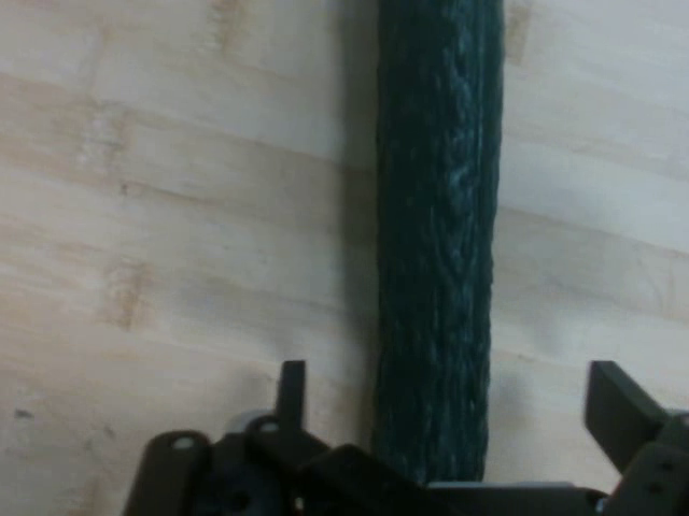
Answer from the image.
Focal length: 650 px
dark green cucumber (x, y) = (x=438, y=248)
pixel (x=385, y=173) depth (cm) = 19.7
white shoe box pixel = Not visible.
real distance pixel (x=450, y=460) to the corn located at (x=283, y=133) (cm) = Not in view.
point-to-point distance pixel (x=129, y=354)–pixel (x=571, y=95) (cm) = 17.3
